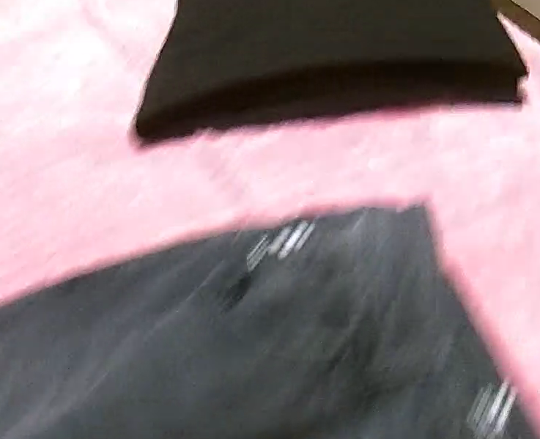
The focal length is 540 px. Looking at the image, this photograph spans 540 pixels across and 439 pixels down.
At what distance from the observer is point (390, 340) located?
10.43 inches

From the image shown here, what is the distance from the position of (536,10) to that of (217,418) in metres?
1.66

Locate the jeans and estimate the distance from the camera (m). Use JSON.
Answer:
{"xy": [132, 360], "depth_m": 0.279}

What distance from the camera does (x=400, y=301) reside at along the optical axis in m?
0.28

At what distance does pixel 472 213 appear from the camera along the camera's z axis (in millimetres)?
341

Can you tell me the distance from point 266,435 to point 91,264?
20.5cm

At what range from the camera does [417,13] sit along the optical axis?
1.494 ft

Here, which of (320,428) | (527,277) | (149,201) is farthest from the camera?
(149,201)

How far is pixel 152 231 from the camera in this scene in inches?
15.32

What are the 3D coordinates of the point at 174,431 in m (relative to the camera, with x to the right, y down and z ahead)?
(-0.048, 0.103, 0.249)

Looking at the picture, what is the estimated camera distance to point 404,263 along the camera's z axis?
0.29 metres

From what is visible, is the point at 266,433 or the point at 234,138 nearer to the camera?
the point at 266,433

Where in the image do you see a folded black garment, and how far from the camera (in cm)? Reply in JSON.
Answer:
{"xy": [330, 45], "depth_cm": 44.5}

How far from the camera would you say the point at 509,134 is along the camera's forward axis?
15.22 inches

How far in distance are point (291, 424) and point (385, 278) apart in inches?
3.73

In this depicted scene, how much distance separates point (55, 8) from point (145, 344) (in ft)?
2.36

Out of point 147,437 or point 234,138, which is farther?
point 234,138

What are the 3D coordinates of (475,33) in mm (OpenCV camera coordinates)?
(176, -169, 432)

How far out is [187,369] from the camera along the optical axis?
26.9cm
